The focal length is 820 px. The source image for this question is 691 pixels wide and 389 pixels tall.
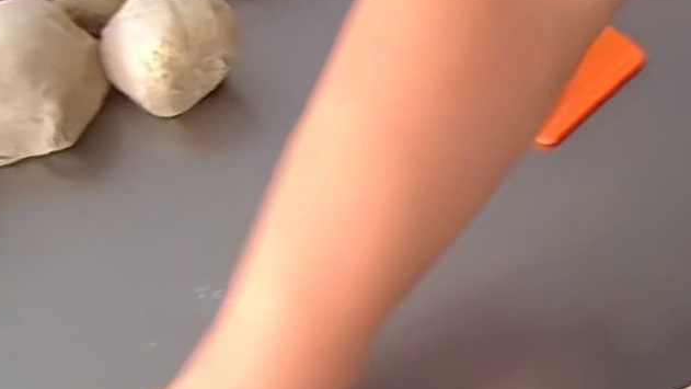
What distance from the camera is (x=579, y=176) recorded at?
2.004 ft

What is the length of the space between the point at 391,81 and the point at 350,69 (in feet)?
0.06

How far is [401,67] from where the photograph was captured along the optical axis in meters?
0.31

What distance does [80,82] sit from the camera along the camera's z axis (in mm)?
525

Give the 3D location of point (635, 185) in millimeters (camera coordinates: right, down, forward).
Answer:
(216, -7, 610)

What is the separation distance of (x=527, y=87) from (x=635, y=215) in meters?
0.34

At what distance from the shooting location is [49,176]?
1.802ft

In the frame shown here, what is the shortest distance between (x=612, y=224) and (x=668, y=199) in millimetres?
44

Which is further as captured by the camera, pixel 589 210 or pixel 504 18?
pixel 589 210

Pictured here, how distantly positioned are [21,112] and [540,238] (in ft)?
1.23

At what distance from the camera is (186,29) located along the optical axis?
516 millimetres

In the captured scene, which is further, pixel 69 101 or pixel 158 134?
pixel 158 134

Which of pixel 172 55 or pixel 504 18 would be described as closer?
pixel 504 18

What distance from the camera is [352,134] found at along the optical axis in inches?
12.48

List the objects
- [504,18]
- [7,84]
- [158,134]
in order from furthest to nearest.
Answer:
1. [158,134]
2. [7,84]
3. [504,18]

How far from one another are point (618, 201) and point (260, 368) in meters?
0.37

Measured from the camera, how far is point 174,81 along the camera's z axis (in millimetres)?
522

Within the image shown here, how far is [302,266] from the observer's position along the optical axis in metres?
0.33

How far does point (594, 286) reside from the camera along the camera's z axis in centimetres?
61.5

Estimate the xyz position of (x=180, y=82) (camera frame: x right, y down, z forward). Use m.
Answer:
(-0.107, -0.072, 0.525)

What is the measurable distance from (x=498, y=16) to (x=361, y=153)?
7.3 cm

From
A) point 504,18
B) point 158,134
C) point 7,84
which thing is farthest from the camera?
point 158,134

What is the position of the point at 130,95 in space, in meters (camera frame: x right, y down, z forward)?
(-0.144, -0.066, 0.545)
